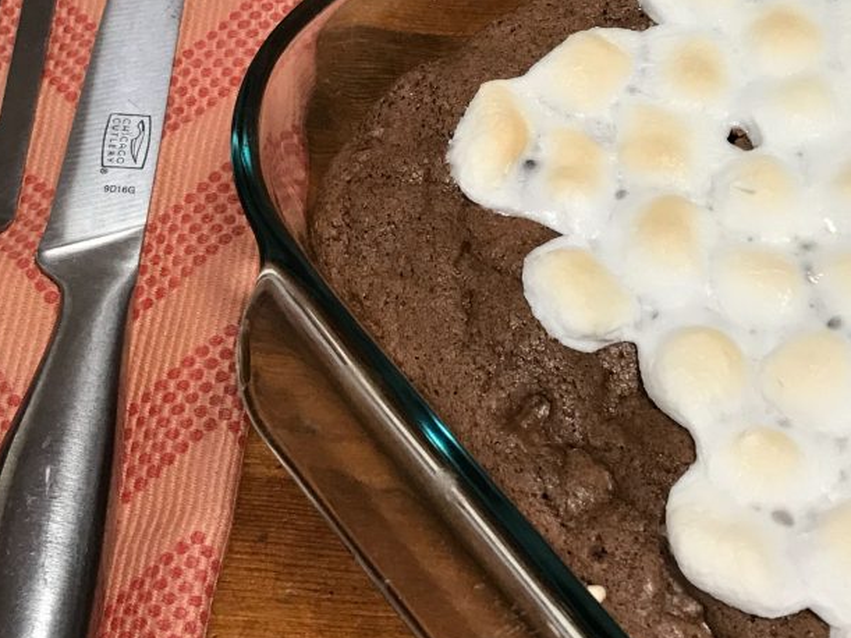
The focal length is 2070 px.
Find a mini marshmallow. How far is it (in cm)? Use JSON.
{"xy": [730, 550], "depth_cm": 41.4}
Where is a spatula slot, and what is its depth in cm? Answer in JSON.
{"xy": [0, 49], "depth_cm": 51.4}
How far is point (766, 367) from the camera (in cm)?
43.3
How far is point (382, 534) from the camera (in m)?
0.447
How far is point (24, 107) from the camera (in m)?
0.500
